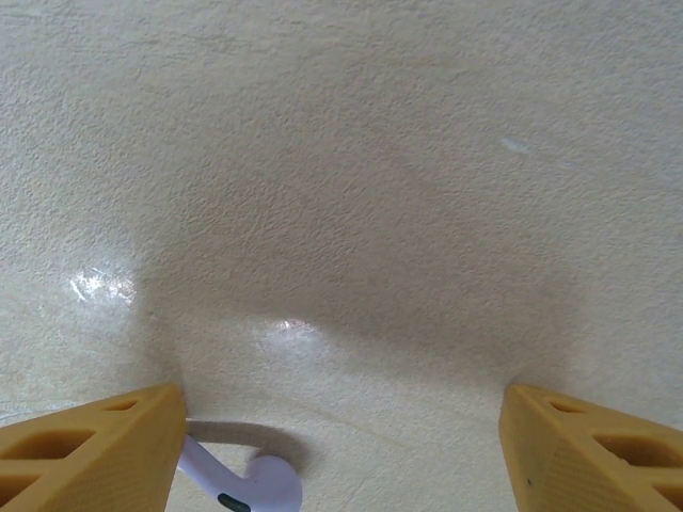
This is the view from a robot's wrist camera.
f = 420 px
<question>For this image, determine the depth of the point at (365, 304). No need to be exact. Spell it out.</question>
<answer>eight centimetres</answer>
<question>distance camera the point at (371, 32)
No need to be exact. Spell it out.</question>
<answer>seven centimetres</answer>
<question>What's the distance to the point at (438, 31) from the camera position? No need to be exact. Spell it out.</question>
<answer>seven centimetres</answer>
<question>Is the point at (316, 188) less than 20 centimetres out from the lens? Yes or no?</question>
<answer>yes</answer>
